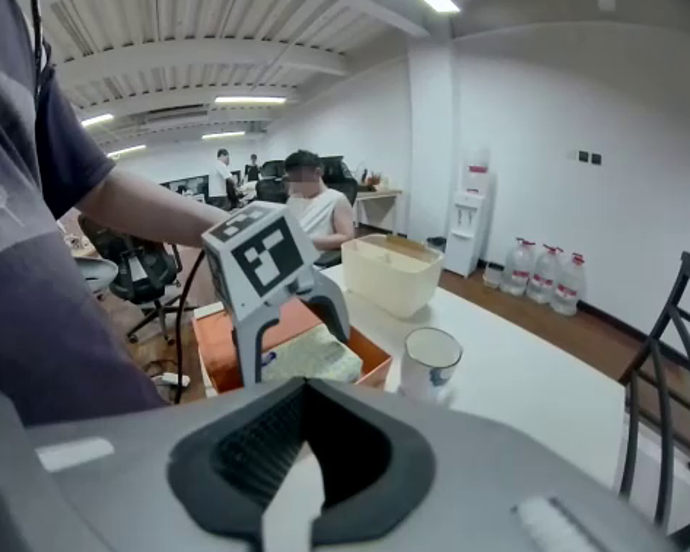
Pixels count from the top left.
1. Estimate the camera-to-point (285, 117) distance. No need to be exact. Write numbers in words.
four hundred forty-six centimetres
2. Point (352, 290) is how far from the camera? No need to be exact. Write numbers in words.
fifty-seven centimetres
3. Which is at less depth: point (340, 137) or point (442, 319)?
point (442, 319)
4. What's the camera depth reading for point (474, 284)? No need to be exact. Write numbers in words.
two hundred fifteen centimetres
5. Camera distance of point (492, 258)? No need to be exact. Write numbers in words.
two hundred thirty centimetres
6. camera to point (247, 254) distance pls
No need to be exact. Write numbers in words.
sixteen centimetres
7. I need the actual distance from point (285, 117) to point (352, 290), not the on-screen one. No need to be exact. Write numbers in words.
five hundred sixty-five centimetres
